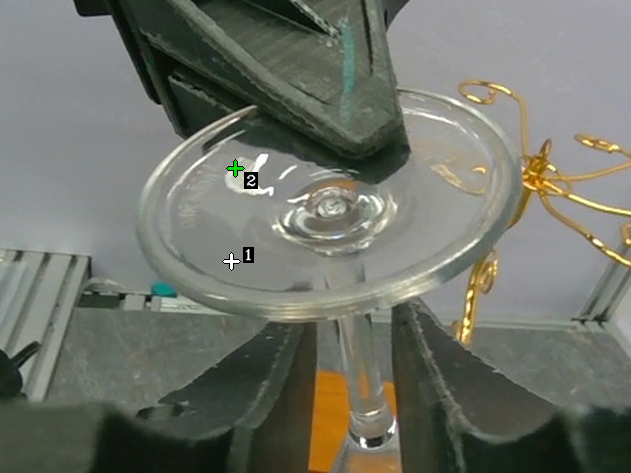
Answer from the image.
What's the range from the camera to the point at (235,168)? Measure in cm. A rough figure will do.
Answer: 12
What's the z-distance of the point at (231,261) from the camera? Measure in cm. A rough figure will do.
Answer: 10
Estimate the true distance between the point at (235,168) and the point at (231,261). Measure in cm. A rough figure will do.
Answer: 3
